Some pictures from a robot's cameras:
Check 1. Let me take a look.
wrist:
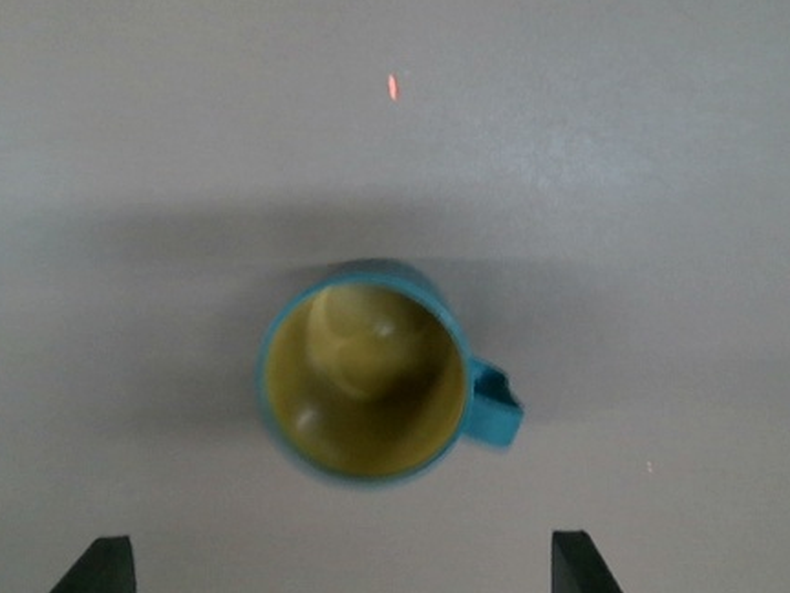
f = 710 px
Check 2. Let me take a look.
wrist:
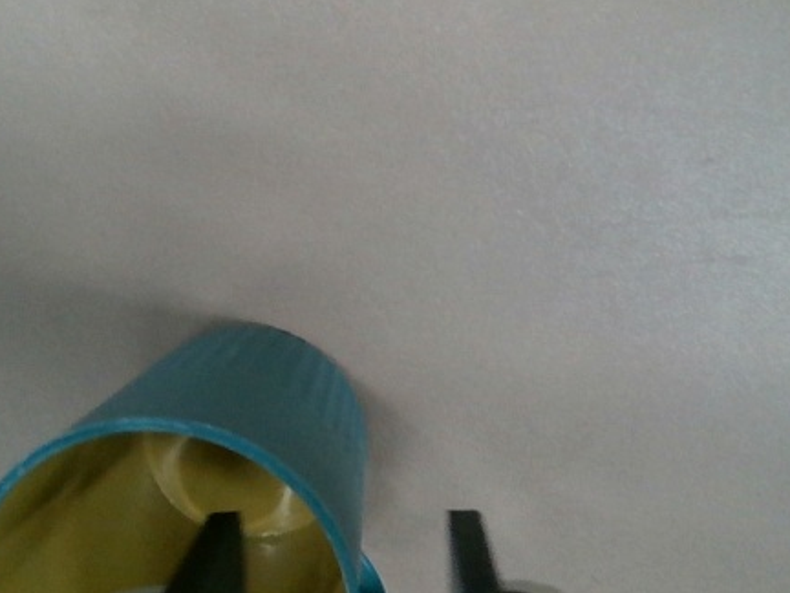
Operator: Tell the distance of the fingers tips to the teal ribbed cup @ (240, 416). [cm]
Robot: 3.9
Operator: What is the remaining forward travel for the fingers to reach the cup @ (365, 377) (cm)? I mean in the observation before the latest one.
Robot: 19.5
